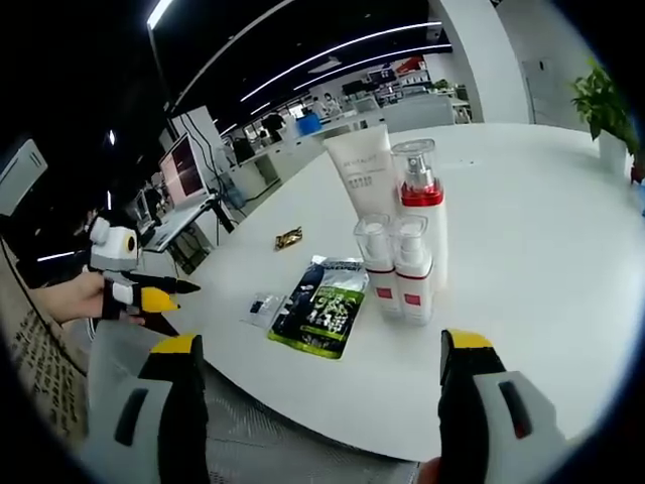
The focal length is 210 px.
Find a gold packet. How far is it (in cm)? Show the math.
Pixel: (288, 238)
Edges: (275, 244), (302, 233)
Apparent size = √((302 − 275)² + (244 − 233)²) = 29 px
True size ≈ 6.5 cm
Distance = focal length × true size ÷ apparent size = 210 × 6.5 ÷ 29 = 47.1 cm
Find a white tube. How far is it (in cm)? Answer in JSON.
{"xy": [361, 165], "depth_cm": 17.7}
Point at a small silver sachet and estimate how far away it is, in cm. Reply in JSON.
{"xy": [264, 306], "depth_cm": 31.3}
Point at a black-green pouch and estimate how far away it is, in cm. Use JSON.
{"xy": [320, 303], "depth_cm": 27.0}
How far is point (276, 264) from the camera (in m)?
0.394
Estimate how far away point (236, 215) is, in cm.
321.9
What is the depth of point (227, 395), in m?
0.196
